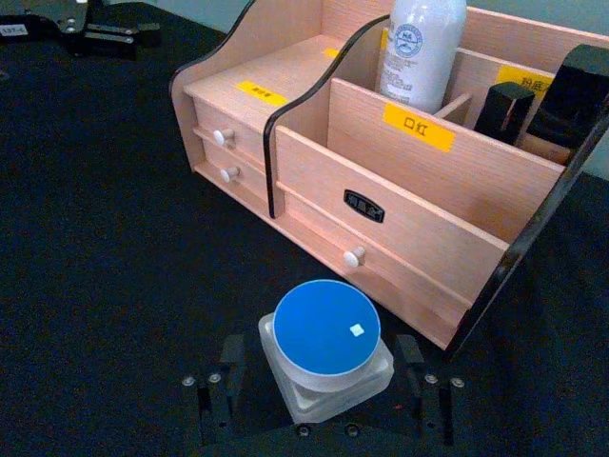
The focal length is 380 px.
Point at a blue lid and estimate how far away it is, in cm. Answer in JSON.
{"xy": [326, 326], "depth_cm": 18.6}
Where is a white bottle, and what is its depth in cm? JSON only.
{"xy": [425, 29], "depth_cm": 21.5}
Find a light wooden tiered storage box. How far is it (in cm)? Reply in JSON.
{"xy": [461, 200], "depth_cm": 24.3}
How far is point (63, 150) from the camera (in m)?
0.389
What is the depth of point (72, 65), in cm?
53.0
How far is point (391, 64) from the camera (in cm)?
23.9
